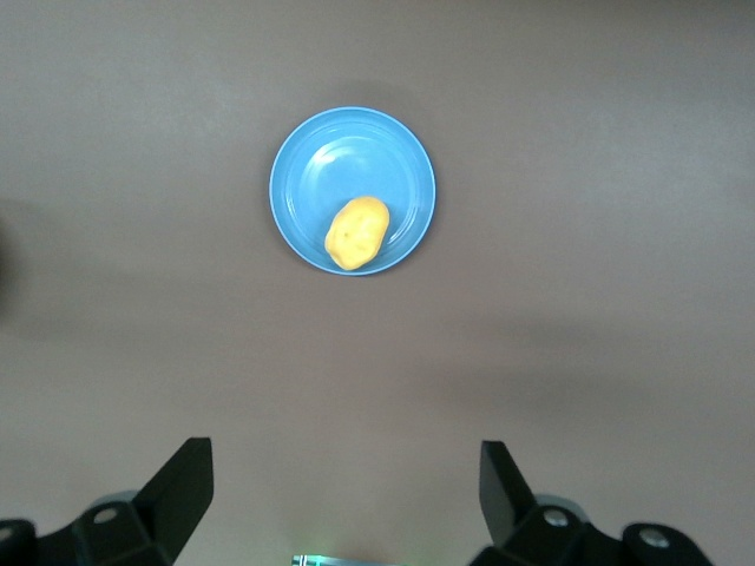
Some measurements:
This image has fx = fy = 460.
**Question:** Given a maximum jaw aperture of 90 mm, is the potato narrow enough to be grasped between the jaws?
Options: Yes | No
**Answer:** Yes

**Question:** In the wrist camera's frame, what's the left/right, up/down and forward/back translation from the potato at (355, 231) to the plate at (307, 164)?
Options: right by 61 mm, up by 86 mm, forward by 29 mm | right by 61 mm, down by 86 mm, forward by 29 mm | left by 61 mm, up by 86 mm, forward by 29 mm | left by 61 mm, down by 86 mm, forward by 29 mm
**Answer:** left by 61 mm, up by 86 mm, forward by 29 mm

